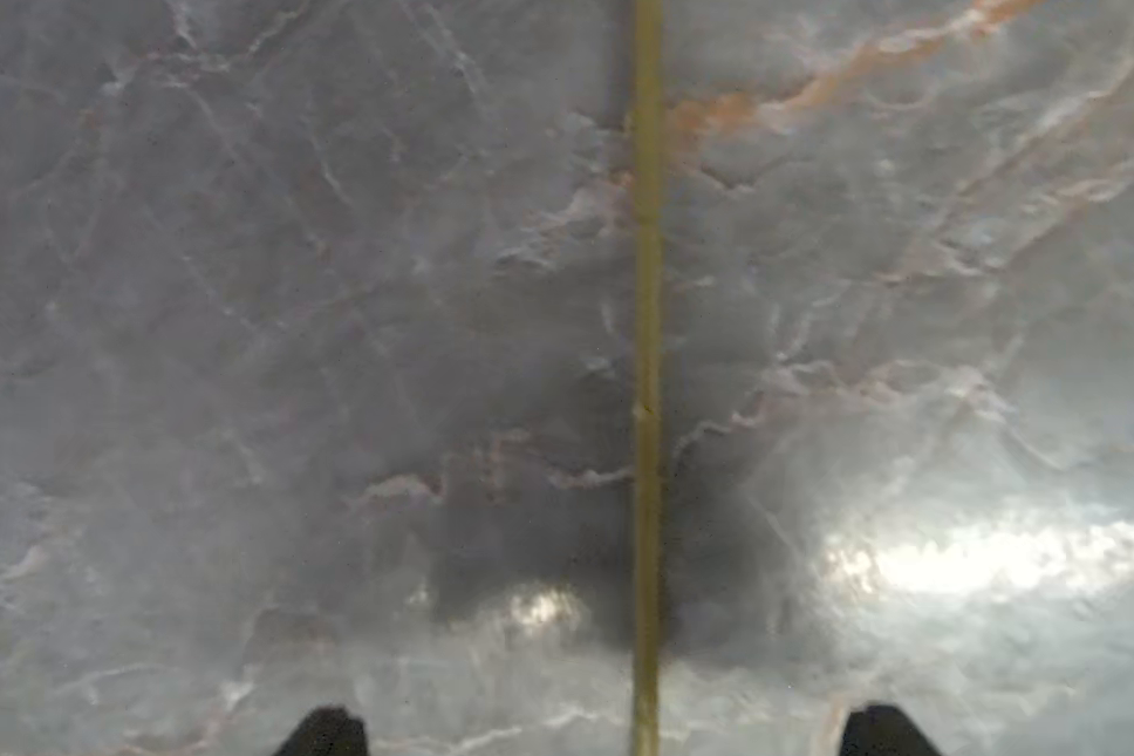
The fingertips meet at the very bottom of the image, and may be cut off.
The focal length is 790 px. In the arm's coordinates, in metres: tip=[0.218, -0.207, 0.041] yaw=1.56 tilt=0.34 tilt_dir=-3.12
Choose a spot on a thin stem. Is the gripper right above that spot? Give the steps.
Thin stem: pixel (644, 218)
Where the gripper would land: (590, 623)
Gap right in the picture ≈ 0.007 m
Gap up in the picture ≈ 0.058 m
Picture right, in the arm's axes = (cos(yaw), sin(yaw)) = (cos(1.56), sin(1.56)) = (0.011, 1.000)
Picture up, in the arm's axes = (-sin(yaw), cos(yaw)) = (-1.000, 0.011)
Move = gap right · picture right + gap up · picture up = 0.007 · (0.011, 1.000) + 0.058 · (-1.000, 0.011) = (-0.058, 0.008) m
Target = tip + move = (0.218, -0.207) + (-0.058, 0.008) = (0.160, -0.199) m
Distance to move = √((-0.058)² + 0.008²) = 0.059 m
Lined up (within 0.02 m)? 0.059 ≥ 0.02, so no
